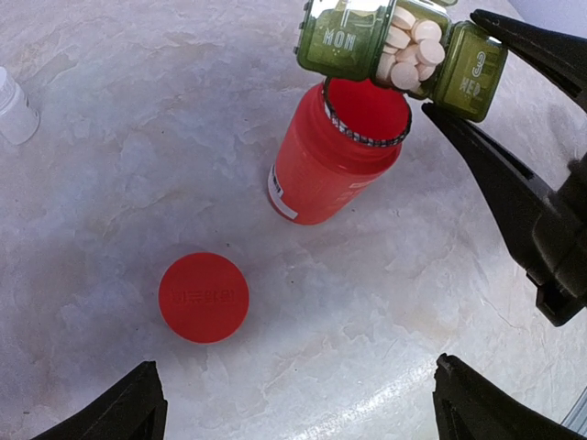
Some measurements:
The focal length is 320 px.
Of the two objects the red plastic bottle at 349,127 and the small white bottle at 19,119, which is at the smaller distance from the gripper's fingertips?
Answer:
red plastic bottle
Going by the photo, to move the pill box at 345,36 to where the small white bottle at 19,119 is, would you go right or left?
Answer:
left
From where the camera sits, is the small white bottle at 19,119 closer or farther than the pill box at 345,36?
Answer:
farther
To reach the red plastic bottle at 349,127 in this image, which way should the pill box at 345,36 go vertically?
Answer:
down
